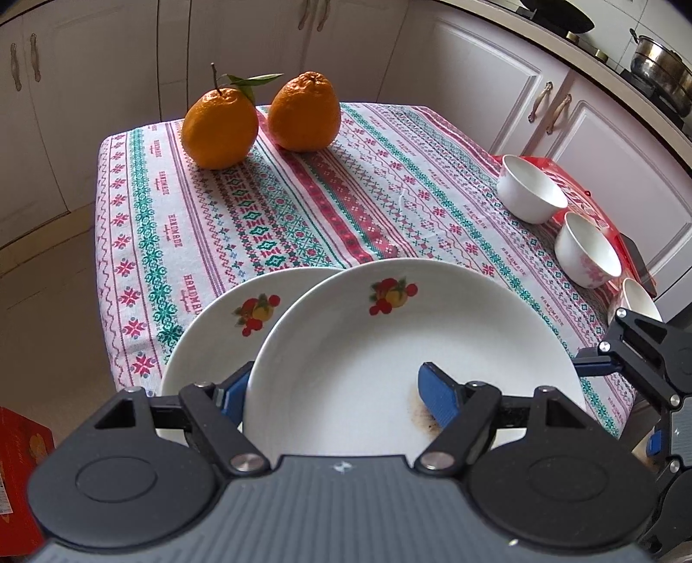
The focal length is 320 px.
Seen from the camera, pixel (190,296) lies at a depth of 213 millimeters.
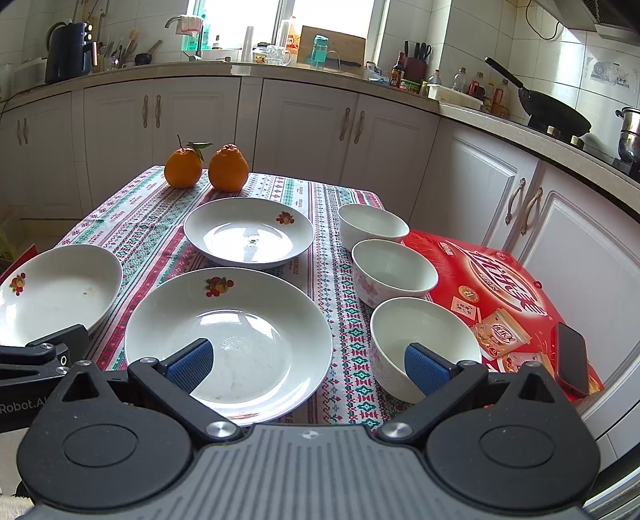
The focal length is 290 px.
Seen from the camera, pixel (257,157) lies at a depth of 1171 millimeters.
